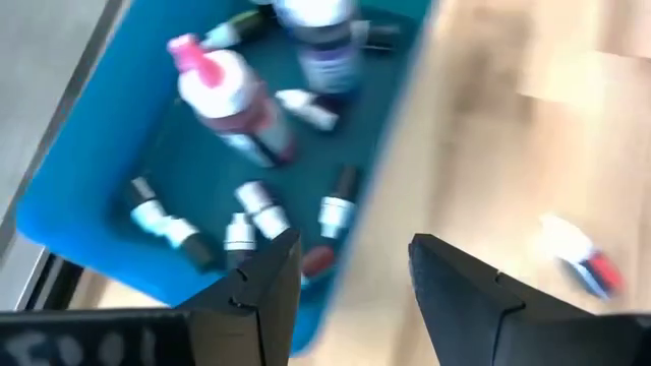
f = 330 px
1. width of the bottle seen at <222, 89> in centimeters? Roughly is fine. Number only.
3
